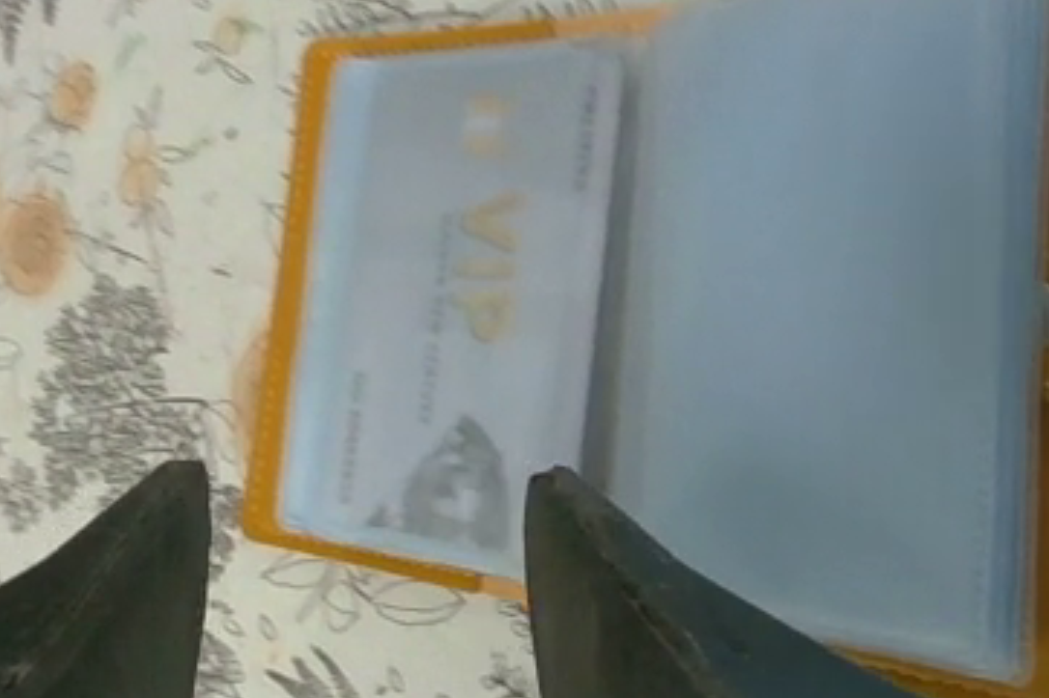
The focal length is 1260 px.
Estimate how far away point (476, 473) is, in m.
0.219
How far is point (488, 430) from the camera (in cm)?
21.8
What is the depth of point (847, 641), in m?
0.172
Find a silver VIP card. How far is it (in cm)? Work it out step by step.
Location: (465, 163)
Edge pixels: (421, 561), (478, 49)
Size in the image = √((478 − 421)² + (561 − 49)²) = 515 px
Physical size ≈ 9.4 cm
Depth = focal length × physical size / size in the image = 1260 × 9.4 / 515 = 23.0 cm
